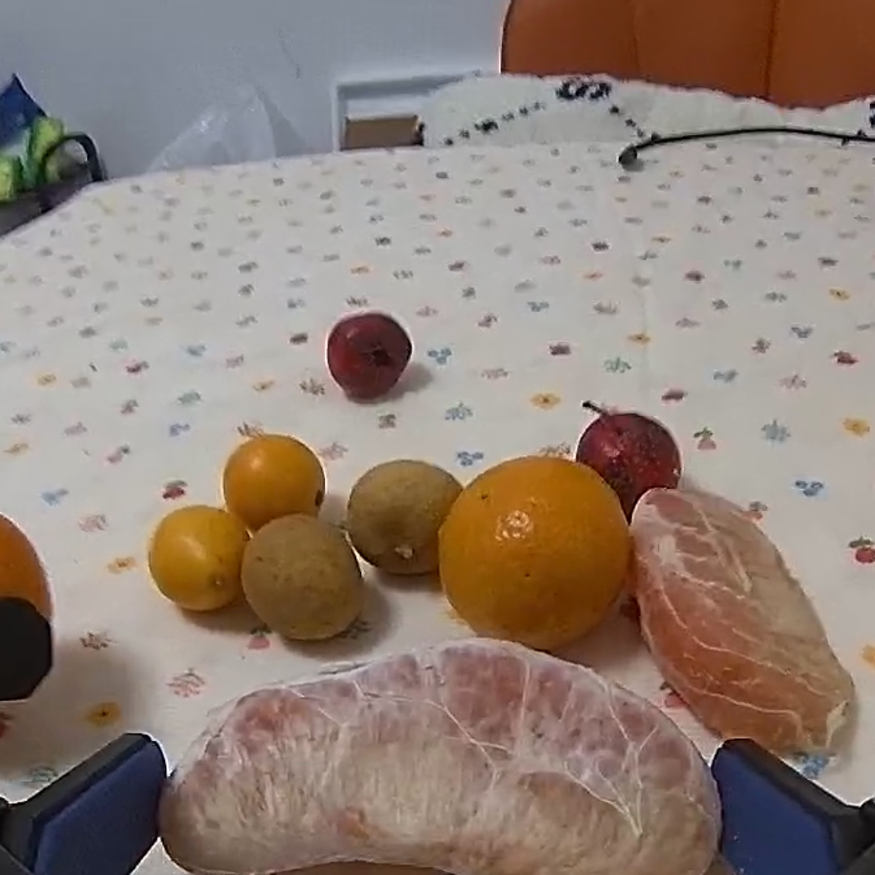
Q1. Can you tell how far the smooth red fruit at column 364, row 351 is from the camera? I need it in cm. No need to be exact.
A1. 28 centimetres

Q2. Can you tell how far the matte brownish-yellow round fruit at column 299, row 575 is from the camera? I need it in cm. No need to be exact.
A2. 20 centimetres

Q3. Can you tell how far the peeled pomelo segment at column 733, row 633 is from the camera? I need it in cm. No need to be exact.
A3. 17 centimetres

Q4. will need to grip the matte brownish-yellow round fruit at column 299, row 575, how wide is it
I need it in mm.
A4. 25 millimetres

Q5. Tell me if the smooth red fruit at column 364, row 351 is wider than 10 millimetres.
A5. Yes

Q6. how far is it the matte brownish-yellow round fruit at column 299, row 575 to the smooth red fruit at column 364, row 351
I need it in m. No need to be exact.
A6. 0.10 metres

